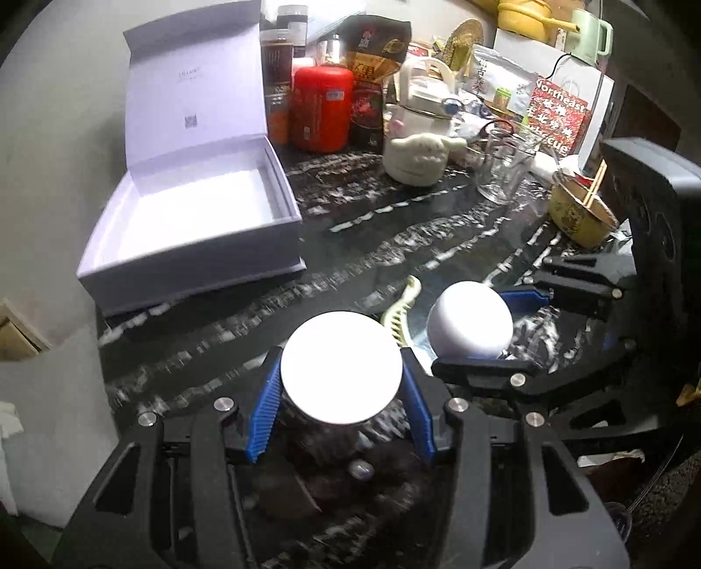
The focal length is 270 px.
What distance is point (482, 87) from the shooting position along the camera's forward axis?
514mm

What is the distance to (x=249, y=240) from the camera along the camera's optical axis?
0.210 metres

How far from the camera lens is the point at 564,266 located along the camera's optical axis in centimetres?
13.0

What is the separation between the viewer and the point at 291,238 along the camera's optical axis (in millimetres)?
225

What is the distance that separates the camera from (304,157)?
16.50 inches

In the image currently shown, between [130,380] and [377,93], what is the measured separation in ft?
1.693

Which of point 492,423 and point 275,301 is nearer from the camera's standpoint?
point 492,423

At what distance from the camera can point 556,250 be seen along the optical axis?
326 mm

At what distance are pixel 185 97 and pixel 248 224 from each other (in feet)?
0.783

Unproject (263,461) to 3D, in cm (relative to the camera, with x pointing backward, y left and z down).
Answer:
(-14.4, 5.1, 12.0)

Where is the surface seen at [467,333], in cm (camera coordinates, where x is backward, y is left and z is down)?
(-11.9, -6.1, 2.6)

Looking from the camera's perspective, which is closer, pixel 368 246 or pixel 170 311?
pixel 170 311

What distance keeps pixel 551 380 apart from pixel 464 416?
51 mm

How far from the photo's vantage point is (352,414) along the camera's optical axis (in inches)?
3.60

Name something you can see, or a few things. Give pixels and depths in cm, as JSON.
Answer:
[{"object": "pale hair clip", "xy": [401, 306], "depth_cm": 21.2}, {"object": "open box", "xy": [192, 210], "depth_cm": 30.3}]

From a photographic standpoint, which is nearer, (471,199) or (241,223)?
(241,223)

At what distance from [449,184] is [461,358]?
365mm

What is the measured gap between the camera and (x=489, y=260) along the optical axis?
28.9 centimetres
